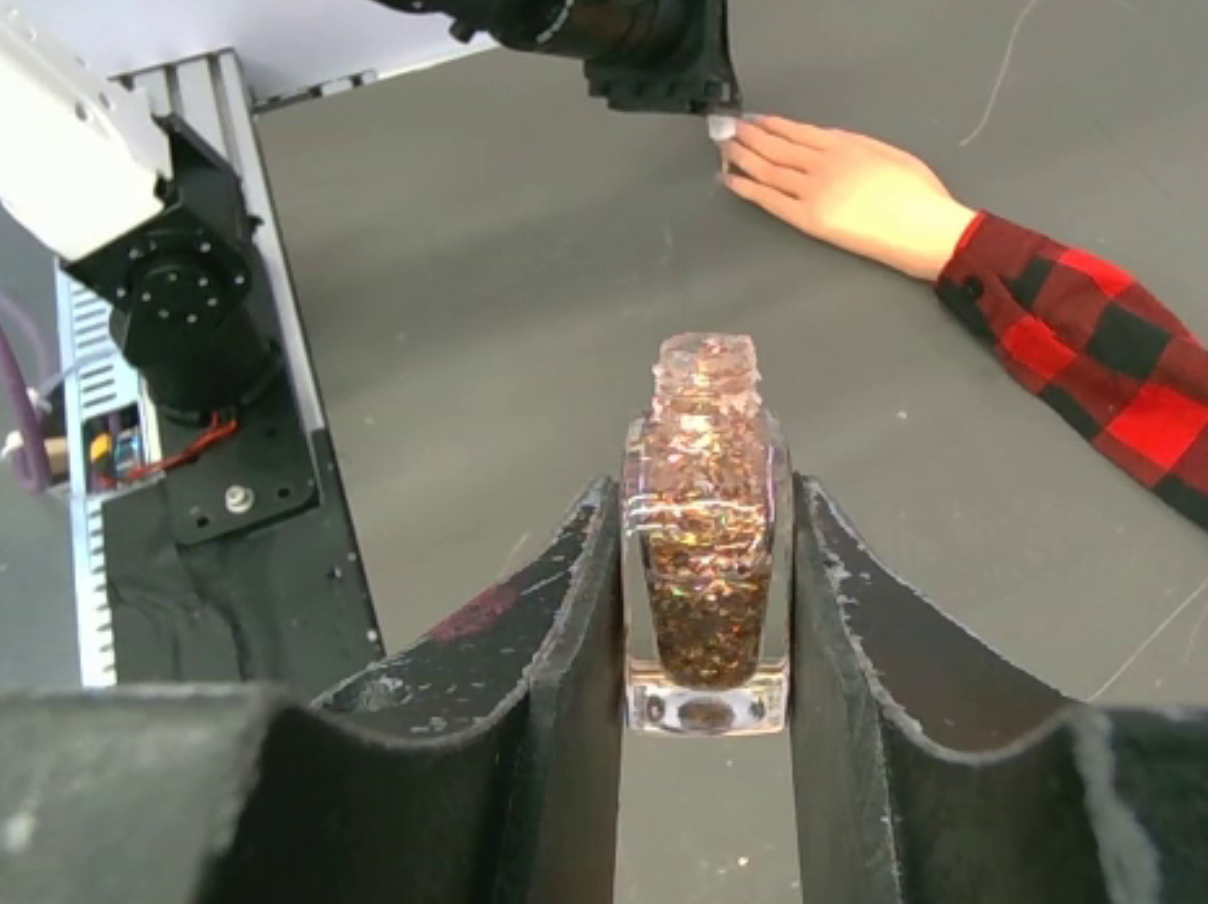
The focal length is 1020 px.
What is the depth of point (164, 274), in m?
0.446
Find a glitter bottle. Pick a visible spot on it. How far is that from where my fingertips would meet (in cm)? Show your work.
Where the fingertips would meet: at (714, 500), depth ≈ 14.9 cm
Glitter bottle: at (707, 471), depth ≈ 12.0 cm
Ahead = object depth − fingertip depth = 12.0 − 14.9 = -2.9 cm
Right of the fingertips ≈ 0.0 cm
Down from the fingertips ≈ -0.7 cm
Distance = √(ahead² + right² + down²) = √((-2.9)² + 0.0² + (-0.7)²) = 3.0 cm
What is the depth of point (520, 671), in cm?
8.1
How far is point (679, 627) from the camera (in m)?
0.125
